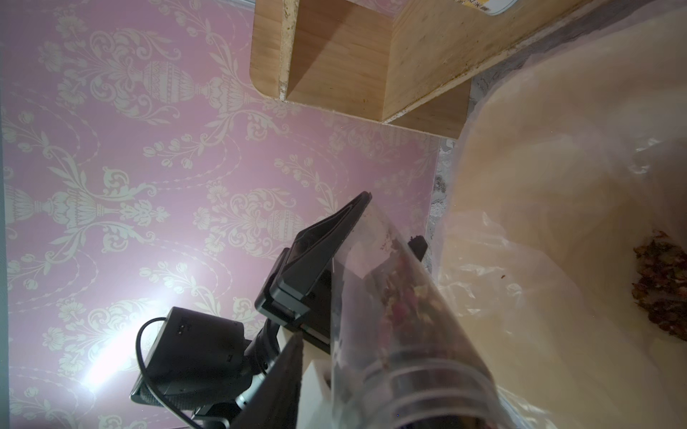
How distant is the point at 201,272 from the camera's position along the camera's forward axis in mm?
603

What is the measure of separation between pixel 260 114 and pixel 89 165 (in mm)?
369

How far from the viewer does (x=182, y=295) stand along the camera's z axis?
0.598 metres

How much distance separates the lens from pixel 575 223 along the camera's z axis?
0.824 ft

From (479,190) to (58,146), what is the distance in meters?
0.766

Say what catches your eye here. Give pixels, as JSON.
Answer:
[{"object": "tall jar", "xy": [401, 315]}]

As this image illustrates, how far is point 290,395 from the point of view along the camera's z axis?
0.077 m

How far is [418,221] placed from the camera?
2.449 feet

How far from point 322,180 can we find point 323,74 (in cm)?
24.8

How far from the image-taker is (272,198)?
0.620 meters

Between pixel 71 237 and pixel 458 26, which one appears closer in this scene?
pixel 458 26

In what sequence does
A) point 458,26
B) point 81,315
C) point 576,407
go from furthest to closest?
point 81,315 → point 458,26 → point 576,407

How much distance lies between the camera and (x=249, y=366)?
196 mm

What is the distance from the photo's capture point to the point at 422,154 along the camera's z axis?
0.719 meters

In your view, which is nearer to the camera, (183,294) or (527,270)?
(527,270)

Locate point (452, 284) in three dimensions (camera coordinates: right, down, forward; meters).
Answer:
(0.098, 0.063, 0.218)

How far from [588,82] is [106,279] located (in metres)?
0.836

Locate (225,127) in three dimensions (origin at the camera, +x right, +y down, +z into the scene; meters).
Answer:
(-0.279, -0.183, 0.569)
